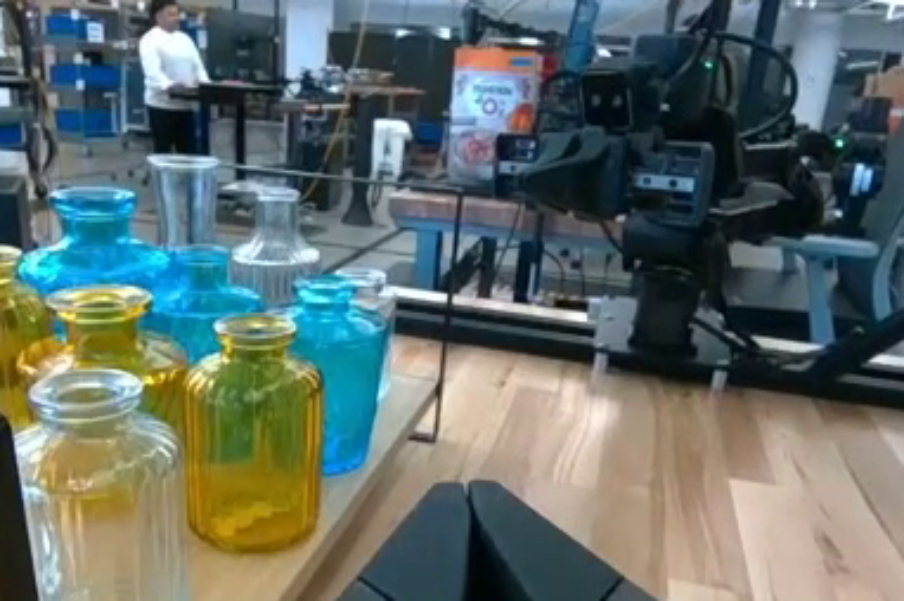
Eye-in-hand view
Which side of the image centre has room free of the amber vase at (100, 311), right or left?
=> Right
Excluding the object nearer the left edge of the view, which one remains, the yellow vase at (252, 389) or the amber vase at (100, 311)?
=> The yellow vase
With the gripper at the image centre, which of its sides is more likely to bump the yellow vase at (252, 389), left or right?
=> Left
